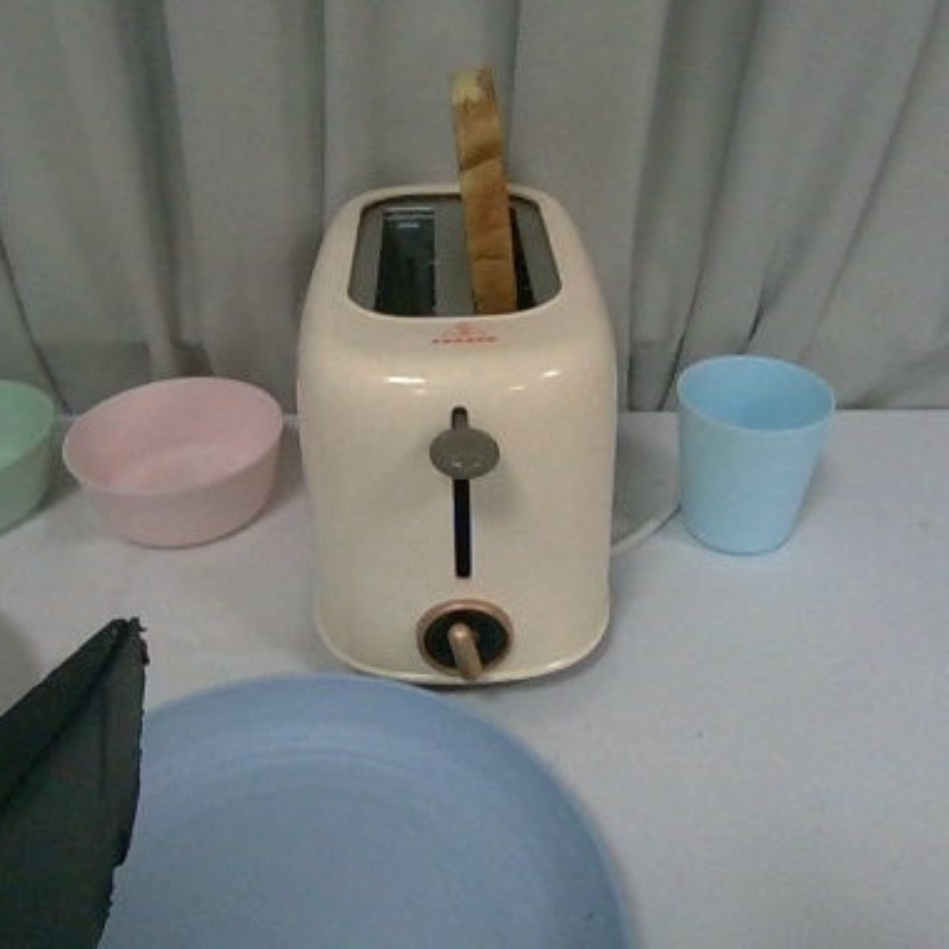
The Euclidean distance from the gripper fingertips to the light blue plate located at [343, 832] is 0.309 m.
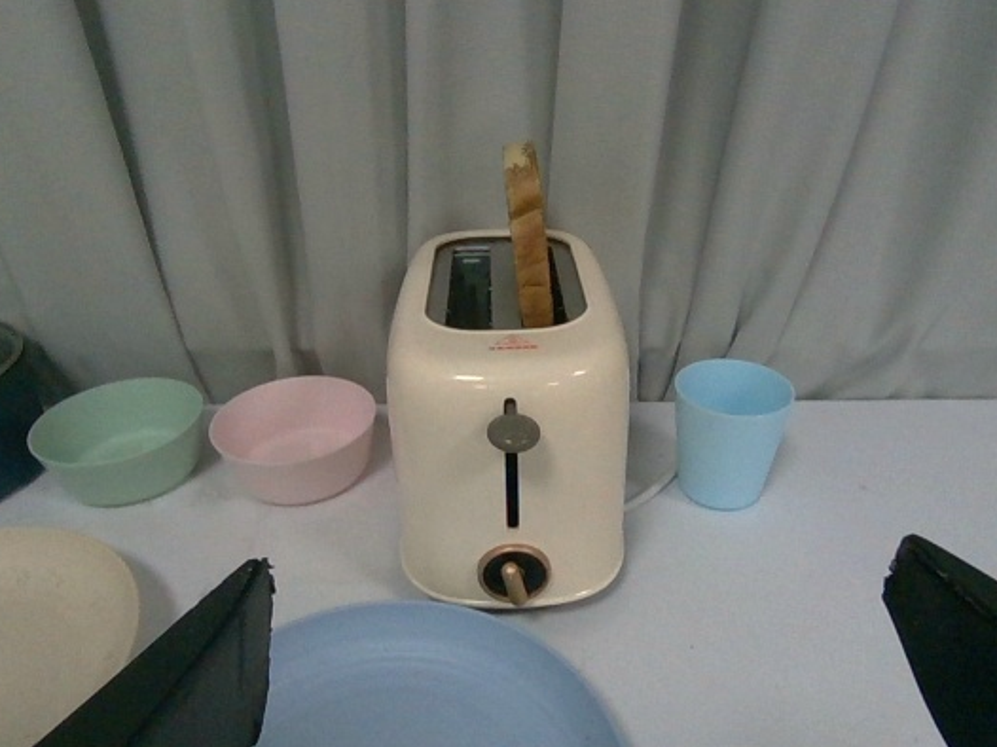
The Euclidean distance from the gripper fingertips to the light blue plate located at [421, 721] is 0.310 m.
